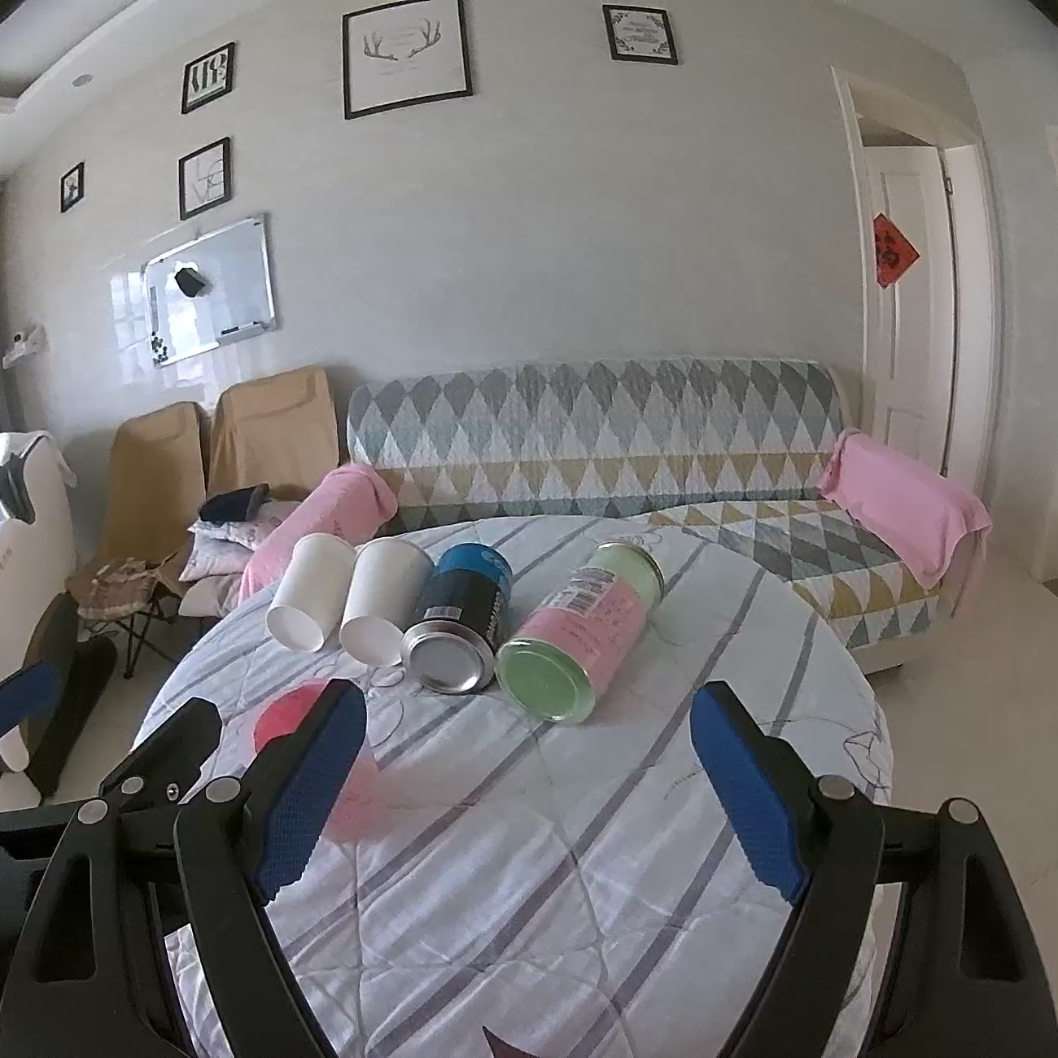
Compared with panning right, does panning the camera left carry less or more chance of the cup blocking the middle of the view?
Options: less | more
more
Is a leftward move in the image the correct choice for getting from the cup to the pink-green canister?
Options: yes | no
no
